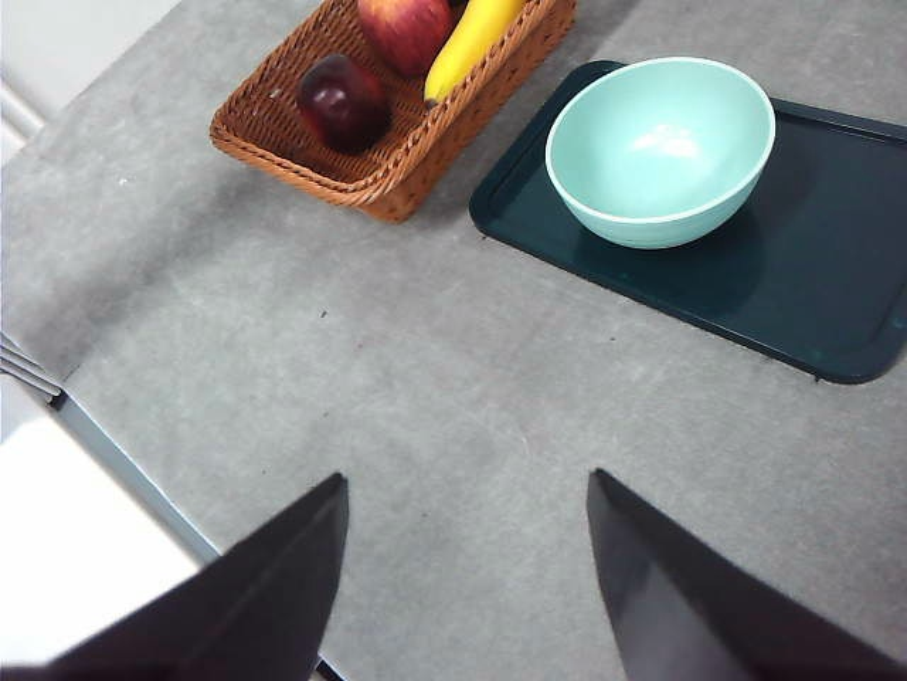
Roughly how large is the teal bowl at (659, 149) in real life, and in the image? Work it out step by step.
True span ~ 12.0 cm
Edge pixels: (571, 210), (759, 85)
Apparent span = sqrt((759 - 571)**2 + (210 - 85)**2) = 226 px
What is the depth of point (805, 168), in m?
0.378
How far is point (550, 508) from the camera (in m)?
0.328
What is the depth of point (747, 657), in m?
0.066
